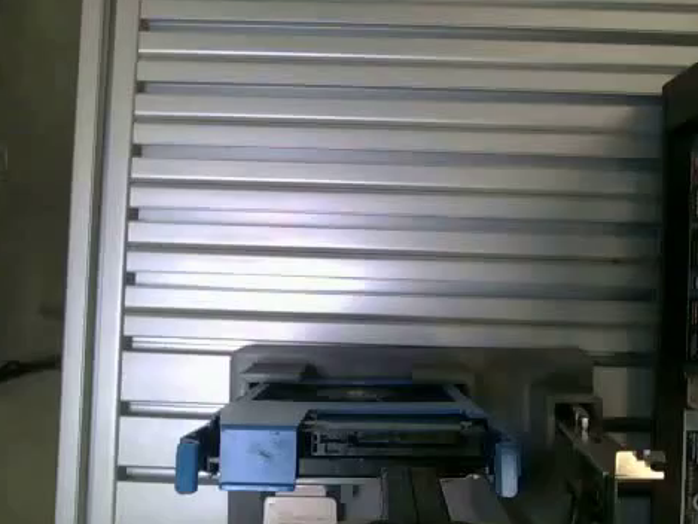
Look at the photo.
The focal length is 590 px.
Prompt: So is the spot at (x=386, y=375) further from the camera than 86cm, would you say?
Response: Nope.

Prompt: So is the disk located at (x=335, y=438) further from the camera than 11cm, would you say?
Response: Yep.

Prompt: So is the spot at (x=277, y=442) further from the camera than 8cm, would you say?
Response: Yep.

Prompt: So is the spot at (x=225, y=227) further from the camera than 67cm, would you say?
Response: Nope.

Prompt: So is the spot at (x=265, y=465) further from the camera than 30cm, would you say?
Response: Nope.

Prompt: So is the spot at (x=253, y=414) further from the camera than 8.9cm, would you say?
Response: Yep.

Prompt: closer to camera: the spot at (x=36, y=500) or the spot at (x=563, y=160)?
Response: The spot at (x=563, y=160).

